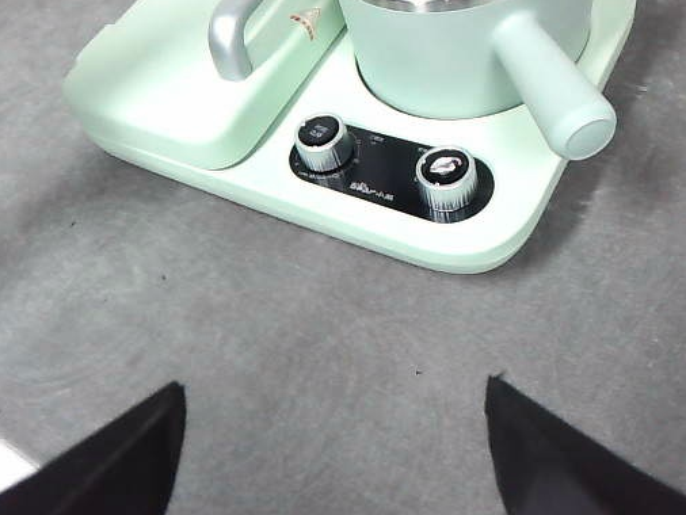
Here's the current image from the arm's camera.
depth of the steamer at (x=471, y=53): 33 centimeters
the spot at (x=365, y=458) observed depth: 34 centimeters
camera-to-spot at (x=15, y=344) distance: 44 centimeters
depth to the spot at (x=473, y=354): 35 centimeters
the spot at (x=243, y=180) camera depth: 40 centimeters
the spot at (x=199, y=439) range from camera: 37 centimeters
